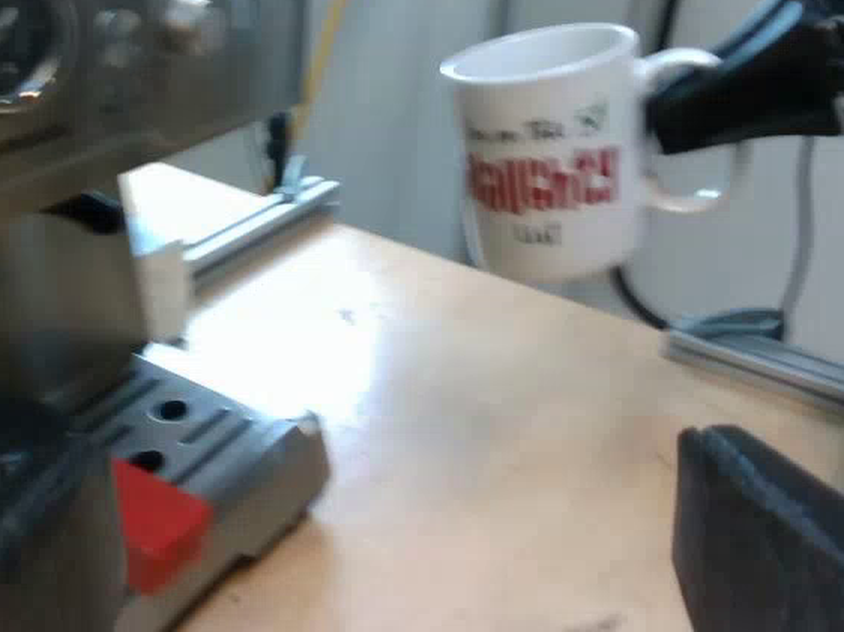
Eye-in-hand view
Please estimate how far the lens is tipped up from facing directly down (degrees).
59 deg
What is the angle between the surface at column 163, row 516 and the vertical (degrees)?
86 deg
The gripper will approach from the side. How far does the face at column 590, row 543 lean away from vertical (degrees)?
90 deg
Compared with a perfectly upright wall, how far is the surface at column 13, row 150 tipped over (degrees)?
0 deg
